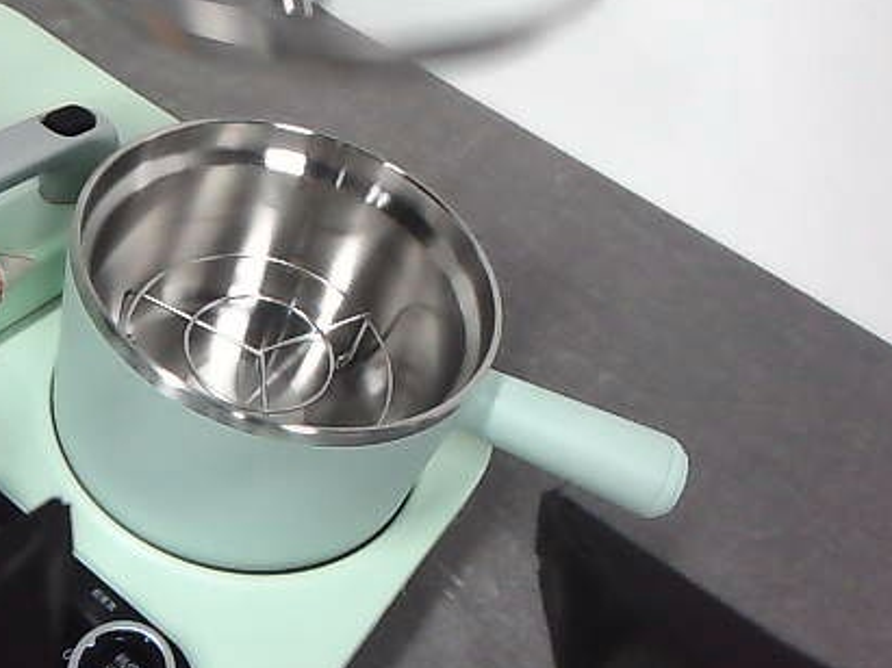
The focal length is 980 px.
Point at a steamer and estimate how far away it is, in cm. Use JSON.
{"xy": [246, 452], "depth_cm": 30.1}
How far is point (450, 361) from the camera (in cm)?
35.5
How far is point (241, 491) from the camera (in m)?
0.315
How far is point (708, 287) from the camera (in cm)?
64.3
